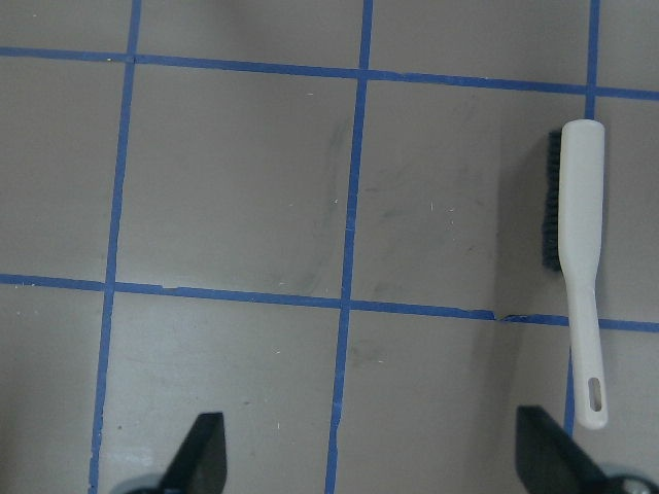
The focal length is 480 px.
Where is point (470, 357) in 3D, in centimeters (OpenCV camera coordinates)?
(14.2, 11.1, 48.7)

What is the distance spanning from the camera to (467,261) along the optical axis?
19.22 inches

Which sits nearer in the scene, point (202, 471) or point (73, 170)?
point (202, 471)

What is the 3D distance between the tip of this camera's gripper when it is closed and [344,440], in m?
0.36

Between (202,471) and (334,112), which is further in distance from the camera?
(334,112)

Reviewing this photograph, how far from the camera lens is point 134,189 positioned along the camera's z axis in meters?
0.49

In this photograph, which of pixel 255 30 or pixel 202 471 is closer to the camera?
pixel 202 471

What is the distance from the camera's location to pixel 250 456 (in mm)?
489

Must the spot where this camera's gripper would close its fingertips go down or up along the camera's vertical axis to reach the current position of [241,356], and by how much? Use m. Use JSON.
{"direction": "down", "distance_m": 0.053}

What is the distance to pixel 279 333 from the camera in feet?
1.61

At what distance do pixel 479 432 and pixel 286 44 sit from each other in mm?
444

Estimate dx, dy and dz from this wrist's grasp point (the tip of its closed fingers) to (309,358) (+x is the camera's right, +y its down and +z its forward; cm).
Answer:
(-3.4, 5.5, 32.9)

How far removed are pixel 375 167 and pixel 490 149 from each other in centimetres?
11.9

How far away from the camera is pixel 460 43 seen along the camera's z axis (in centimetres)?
49.0

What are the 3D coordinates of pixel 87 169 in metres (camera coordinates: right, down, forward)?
(-0.252, -0.082, 0.494)

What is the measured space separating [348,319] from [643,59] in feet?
1.32

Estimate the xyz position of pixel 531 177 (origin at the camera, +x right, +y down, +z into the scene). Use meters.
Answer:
(0.205, -0.073, 0.488)

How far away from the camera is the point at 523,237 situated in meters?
0.49

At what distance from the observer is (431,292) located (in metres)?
0.49

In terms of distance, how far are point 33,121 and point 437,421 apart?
519 mm

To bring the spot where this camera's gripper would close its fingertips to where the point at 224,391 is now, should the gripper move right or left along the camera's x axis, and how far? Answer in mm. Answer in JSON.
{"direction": "left", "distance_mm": 121}

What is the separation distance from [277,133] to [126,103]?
0.16 metres

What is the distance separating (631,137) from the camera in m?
0.49

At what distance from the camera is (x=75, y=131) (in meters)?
0.49

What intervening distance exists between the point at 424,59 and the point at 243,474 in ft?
1.53
